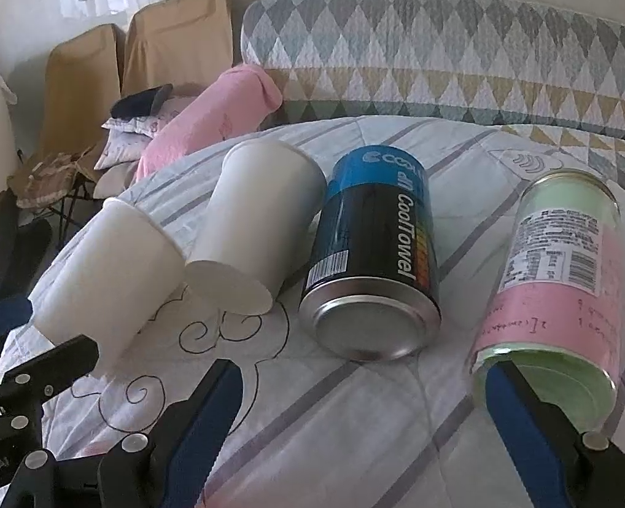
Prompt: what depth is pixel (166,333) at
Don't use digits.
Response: Twenty-one centimetres

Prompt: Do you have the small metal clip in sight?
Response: No

